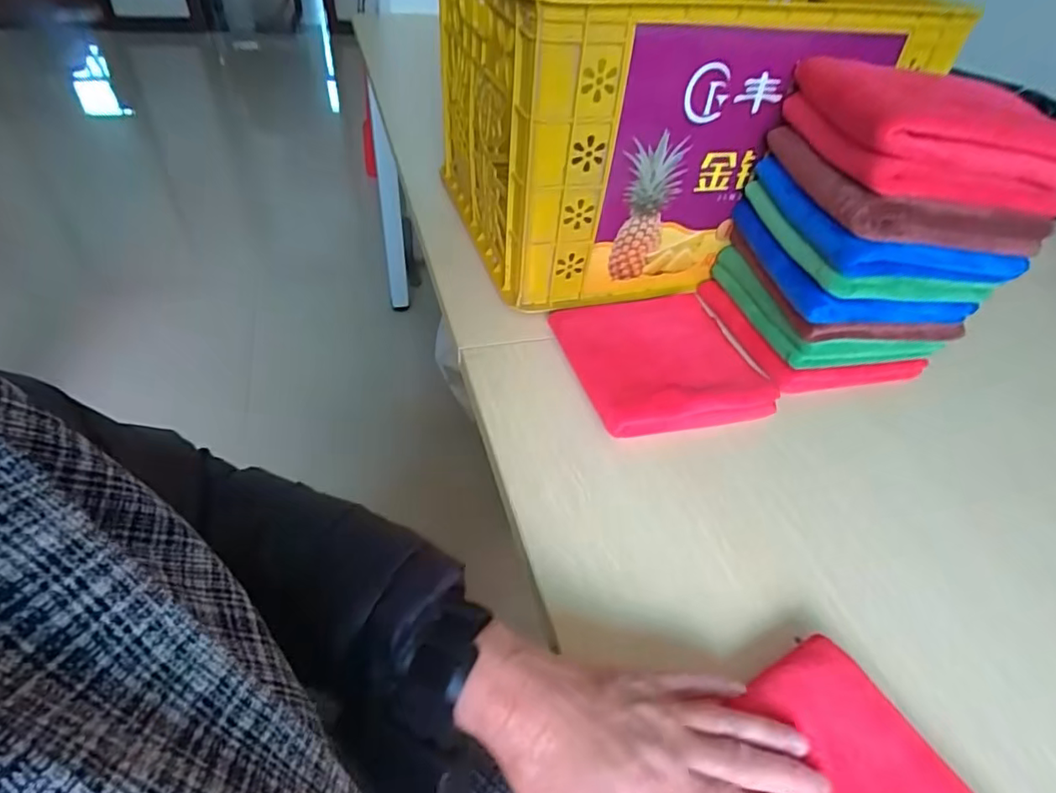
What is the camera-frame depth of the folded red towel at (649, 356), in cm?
56.3
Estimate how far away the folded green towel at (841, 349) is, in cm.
61.8
